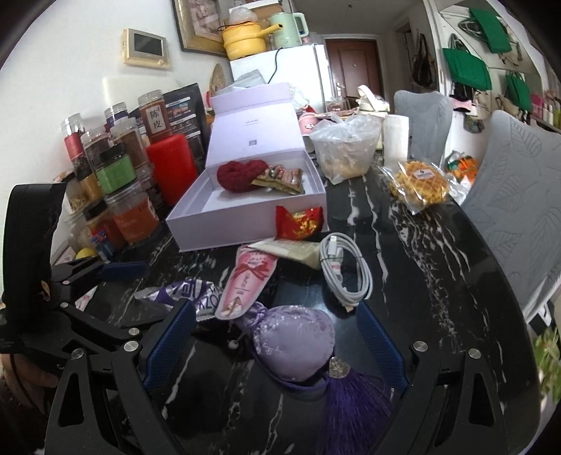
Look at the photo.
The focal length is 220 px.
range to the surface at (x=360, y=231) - 273 mm.
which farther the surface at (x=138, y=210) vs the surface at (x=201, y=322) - The surface at (x=138, y=210).
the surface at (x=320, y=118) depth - 534 mm.
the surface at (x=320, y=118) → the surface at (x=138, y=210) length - 514 mm.
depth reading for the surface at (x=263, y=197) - 394 mm.
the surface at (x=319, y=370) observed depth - 147 mm.
